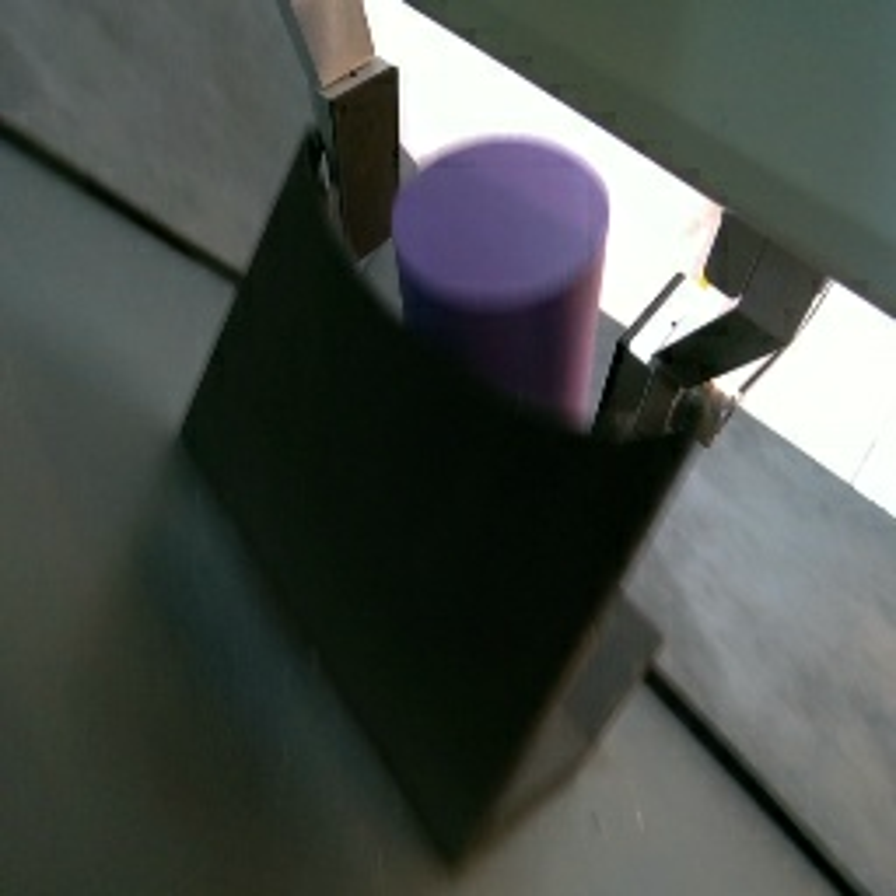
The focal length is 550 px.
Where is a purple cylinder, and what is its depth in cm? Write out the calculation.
Location: (498, 243)
Edge pixels: (402, 268), (597, 287)
Size in the image = √((597 - 402)² + (287 - 268)²) = 196 px
Physical size ≈ 4.2 cm
Distance from the camera = focal length × physical size / size in the image = 550 × 4.2 / 196 = 11.8 cm
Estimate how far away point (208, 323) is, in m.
0.27
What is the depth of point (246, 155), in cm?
39.4
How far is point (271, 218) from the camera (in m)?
0.15
